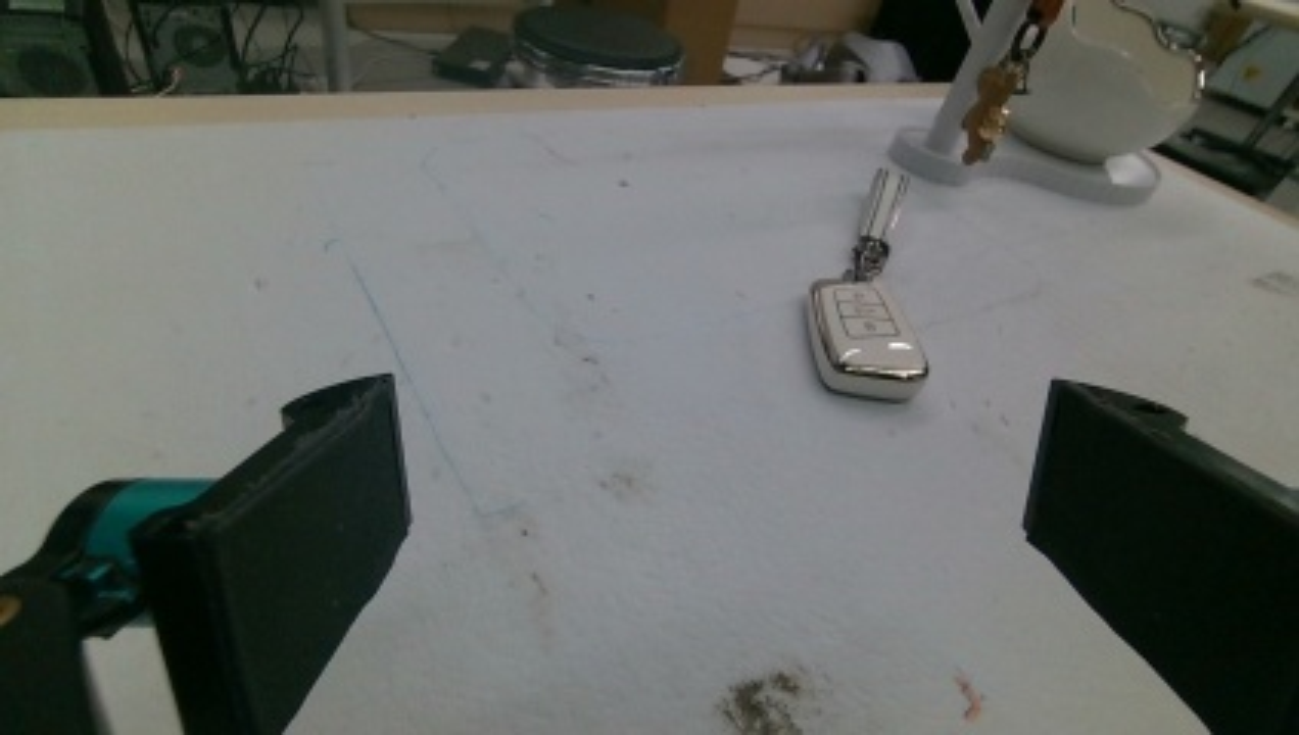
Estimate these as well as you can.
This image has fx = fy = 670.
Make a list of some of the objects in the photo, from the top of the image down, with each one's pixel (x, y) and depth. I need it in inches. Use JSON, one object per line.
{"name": "computer tower", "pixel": [188, 44], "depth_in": 51.2}
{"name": "black round stool", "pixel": [559, 47], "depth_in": 43.3}
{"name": "brown keychain", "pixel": [984, 124], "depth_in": 15.8}
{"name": "silver car key fob", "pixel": [862, 344], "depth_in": 10.0}

